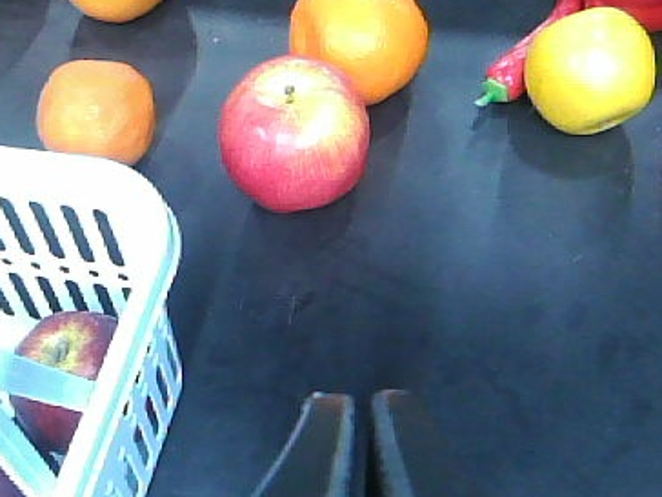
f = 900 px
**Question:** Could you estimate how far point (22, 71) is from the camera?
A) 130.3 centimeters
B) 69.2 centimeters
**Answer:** B) 69.2 centimeters

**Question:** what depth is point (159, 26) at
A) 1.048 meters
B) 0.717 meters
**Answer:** B) 0.717 meters

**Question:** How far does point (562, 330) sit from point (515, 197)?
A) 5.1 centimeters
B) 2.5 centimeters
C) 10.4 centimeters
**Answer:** C) 10.4 centimeters

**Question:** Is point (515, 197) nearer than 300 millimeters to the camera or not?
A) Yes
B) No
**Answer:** B) No

